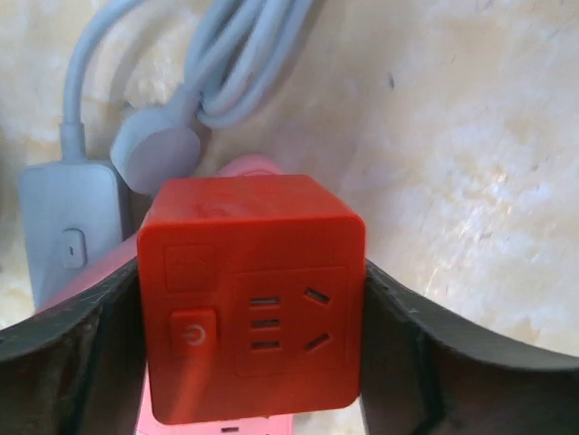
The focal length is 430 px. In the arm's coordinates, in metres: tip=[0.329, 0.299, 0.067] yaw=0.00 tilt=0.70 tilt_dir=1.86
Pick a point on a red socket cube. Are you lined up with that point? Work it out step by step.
Red socket cube: at (281, 220)
Going straight down, the gripper lands at: (252, 258)
Offset right in the picture ≈ 0.017 m
Offset up in the picture ≈ 0.024 m
Picture right, in the arm's axes = (cos(yaw), sin(yaw)) = (cos(0.00), sin(0.00)) = (1.000, 0.000)
Picture up, in the arm's axes = (-sin(yaw), cos(yaw)) = (0.000, 1.000)
Move = offset right · picture right + offset up · picture up = 0.017 · (1.000, 0.000) + 0.024 · (0.000, 1.000) = (0.017, 0.024) m
Goal = tip + move = (0.329, 0.299) + (0.017, 0.024) = (0.346, 0.323) m
Distance to move = √(0.017² + 0.024²) = 0.029 m
Lined up (within 0.02 m)? 0.029 ≥ 0.02, so no
